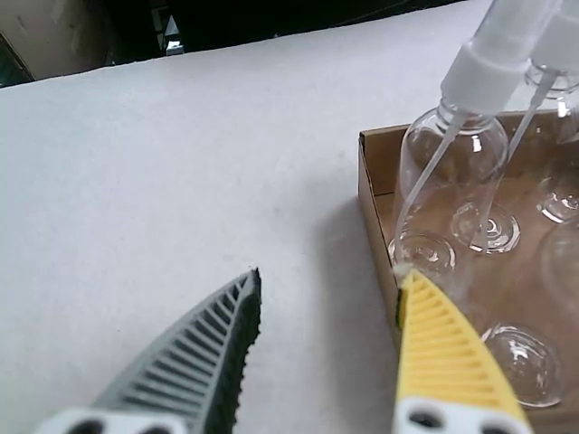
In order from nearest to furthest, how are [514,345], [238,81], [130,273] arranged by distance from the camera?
1. [514,345]
2. [130,273]
3. [238,81]

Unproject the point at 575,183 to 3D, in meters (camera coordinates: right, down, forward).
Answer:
(0.176, -0.022, 0.251)

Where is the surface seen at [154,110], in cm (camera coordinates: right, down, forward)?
(-11.7, -9.3, 35.3)

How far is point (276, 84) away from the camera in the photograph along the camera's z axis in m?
0.36

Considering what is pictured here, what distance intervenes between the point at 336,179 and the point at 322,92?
0.341ft

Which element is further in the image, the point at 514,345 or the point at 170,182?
the point at 170,182

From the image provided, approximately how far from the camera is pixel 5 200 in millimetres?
298

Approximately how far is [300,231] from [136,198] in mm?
121

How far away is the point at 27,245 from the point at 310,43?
29.7 centimetres

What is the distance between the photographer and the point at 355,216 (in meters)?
0.26

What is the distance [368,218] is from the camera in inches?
9.05

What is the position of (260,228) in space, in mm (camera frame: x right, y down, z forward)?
(-19, 6, 258)

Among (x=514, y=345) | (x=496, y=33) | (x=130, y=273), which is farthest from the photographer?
(x=130, y=273)

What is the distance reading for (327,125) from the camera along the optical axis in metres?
0.32

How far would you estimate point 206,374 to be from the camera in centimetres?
8.7

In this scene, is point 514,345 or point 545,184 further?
point 545,184

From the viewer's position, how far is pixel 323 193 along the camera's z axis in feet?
0.89

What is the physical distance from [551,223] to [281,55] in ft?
0.89

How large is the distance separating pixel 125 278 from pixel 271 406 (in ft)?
0.38

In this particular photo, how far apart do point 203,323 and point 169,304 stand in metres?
0.14

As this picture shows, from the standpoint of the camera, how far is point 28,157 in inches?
12.90

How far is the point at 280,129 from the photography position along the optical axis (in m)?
0.32

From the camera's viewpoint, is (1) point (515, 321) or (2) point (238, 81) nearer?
(1) point (515, 321)
